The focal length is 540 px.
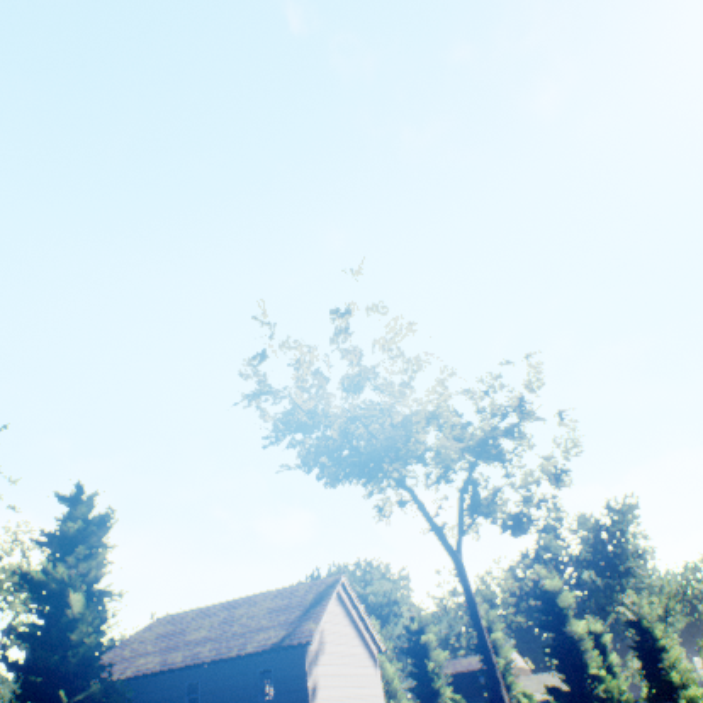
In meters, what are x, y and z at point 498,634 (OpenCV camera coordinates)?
(11.32, 22.46, 41.10)

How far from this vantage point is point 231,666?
94.1 ft

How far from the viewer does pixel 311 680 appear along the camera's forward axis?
88.6 feet

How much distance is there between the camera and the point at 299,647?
27682 mm

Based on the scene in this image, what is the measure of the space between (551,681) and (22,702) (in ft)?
224

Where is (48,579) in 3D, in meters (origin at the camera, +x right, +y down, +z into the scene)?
(-11.54, 8.79, 18.96)

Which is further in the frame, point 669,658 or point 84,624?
point 669,658

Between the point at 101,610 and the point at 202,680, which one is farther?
the point at 202,680

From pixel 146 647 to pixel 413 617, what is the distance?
71.4ft

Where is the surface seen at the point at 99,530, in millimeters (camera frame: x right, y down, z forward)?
(-10741, 7755, 21565)

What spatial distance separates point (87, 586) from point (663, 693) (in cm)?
3740

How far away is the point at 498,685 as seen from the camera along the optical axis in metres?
23.2

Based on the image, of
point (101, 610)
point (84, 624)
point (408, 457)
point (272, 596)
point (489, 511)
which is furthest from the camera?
point (272, 596)

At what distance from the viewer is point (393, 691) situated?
60.1 metres

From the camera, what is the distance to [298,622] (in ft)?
97.6

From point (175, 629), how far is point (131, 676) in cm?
453

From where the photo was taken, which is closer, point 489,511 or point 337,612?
point 489,511

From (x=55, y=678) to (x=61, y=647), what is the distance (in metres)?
1.16

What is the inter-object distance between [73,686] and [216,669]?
41.2 feet

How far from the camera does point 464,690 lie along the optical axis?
6356 centimetres

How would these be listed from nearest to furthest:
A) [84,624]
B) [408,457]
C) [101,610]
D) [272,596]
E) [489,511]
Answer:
[84,624]
[101,610]
[489,511]
[408,457]
[272,596]

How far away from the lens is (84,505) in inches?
845

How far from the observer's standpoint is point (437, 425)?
29.9 m
